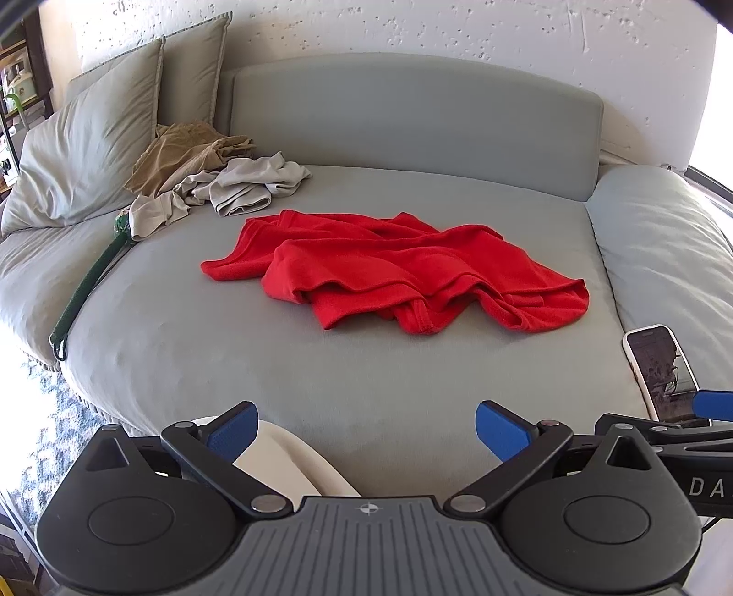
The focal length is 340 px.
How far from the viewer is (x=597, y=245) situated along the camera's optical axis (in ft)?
1.595

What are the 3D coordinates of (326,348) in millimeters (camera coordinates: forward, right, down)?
(313, -42, 24)

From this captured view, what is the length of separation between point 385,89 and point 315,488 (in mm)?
698

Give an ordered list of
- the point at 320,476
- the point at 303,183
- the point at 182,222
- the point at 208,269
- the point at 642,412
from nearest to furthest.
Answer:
the point at 320,476
the point at 642,412
the point at 208,269
the point at 182,222
the point at 303,183

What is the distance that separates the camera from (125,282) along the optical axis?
395 millimetres

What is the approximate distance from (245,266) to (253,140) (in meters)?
0.490

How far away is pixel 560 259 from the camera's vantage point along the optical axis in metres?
0.434

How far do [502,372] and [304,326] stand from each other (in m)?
0.195

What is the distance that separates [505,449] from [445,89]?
0.681m

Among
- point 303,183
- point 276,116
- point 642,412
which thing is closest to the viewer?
point 642,412

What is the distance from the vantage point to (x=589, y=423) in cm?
25.6

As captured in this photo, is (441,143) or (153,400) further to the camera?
(441,143)

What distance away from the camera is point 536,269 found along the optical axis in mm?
382

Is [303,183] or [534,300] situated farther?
[303,183]

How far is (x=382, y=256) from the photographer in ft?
1.311

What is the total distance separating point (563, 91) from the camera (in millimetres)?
484

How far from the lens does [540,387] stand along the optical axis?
28.5cm

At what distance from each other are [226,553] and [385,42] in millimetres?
877

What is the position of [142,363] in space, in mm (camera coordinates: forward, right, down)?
(297, -241, 44)

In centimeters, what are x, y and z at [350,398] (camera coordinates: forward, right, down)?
(27.9, -1.7, 6.4)

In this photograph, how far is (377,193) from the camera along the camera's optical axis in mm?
552

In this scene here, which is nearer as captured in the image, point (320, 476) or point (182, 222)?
point (320, 476)

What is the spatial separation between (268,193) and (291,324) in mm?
319
